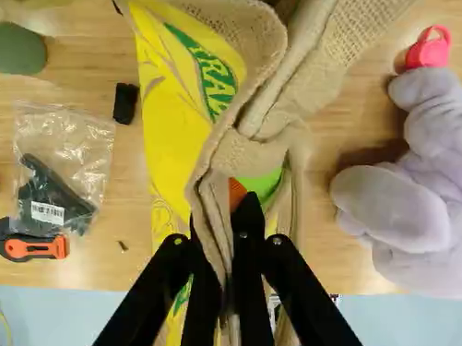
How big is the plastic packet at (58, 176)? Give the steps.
Actual size ≈ 22.4 cm
Edge pixels: (53, 234), (66, 108)
Size in the image = √((66 - 53)² + (234 - 108)²) = 127 px
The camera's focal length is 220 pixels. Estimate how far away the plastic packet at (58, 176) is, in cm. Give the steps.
Depth = focal length × actual size / size in the image = 220 × 22.4 / 127 = 38.8 cm
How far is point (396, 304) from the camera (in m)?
1.260
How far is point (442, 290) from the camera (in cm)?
23.5
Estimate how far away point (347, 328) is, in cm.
8.3
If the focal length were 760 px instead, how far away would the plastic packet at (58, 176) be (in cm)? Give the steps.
Depth = focal length × actual size / size in the image = 760 × 22.4 / 127 = 134.0 cm
